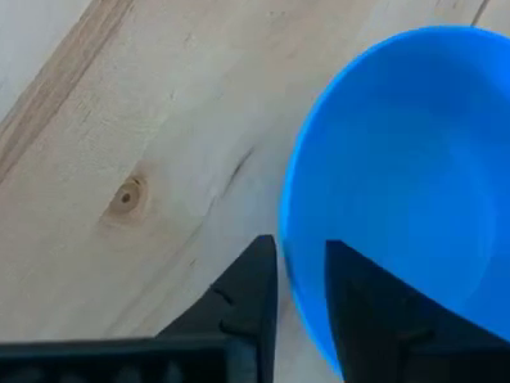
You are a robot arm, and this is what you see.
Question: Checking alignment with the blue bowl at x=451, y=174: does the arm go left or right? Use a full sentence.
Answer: To center on the blue bowl at x=451, y=174, the arm must translate right.

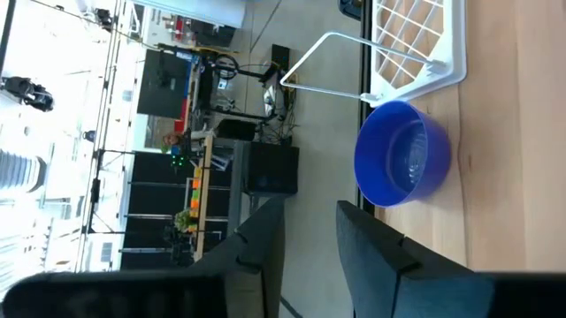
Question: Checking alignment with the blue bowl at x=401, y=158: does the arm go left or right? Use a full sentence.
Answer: To center on the blue bowl at x=401, y=158, the arm must translate right.

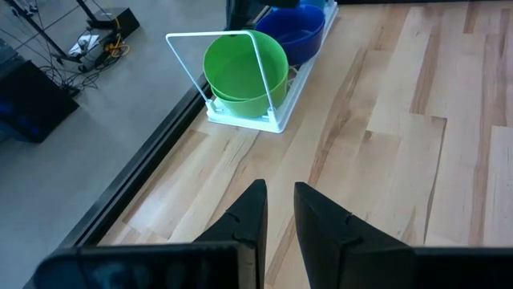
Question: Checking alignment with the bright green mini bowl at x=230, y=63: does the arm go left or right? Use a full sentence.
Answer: To center on the bright green mini bowl at x=230, y=63, the arm must translate left.

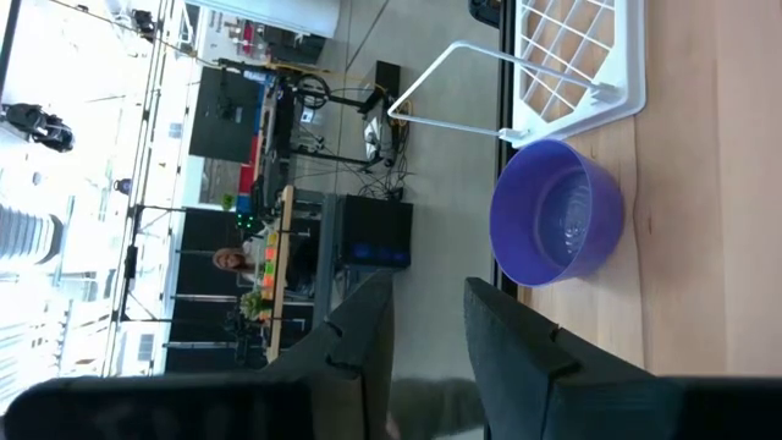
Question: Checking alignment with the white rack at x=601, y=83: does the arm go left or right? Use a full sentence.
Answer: To center on the white rack at x=601, y=83, the arm must translate right.

